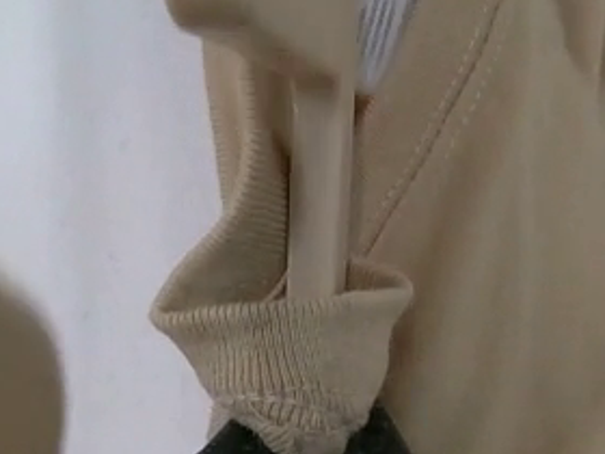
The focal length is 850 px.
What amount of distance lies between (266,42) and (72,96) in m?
0.32

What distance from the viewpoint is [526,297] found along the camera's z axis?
0.22 meters

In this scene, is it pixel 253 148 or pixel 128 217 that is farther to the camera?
pixel 128 217

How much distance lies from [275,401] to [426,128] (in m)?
0.10

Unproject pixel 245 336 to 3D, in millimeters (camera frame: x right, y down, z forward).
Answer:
(-8, 15, 118)

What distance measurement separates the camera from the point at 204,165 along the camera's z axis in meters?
0.36

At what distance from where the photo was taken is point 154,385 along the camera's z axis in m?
0.38

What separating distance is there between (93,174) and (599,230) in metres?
0.24

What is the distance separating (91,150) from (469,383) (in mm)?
248

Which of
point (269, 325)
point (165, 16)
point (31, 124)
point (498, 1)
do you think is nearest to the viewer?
point (269, 325)

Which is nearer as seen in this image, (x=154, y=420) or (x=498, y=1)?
(x=498, y=1)

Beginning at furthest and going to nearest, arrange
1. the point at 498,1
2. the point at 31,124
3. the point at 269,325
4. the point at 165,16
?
the point at 31,124, the point at 165,16, the point at 498,1, the point at 269,325

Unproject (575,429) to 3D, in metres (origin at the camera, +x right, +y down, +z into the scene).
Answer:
(0.074, 0.054, 0.220)

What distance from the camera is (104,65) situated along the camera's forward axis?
1.273ft

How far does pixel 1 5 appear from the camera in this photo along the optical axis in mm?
424

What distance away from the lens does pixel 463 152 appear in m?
0.21

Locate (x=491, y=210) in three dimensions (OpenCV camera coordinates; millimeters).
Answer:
(48, -4, 212)

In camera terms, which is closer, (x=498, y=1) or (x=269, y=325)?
(x=269, y=325)

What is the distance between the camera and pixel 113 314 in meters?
0.39

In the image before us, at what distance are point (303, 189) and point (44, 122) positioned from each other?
30.8 centimetres

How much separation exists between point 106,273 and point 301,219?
0.28 metres

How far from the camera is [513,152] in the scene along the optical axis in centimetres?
22.0

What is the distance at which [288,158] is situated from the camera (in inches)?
5.28
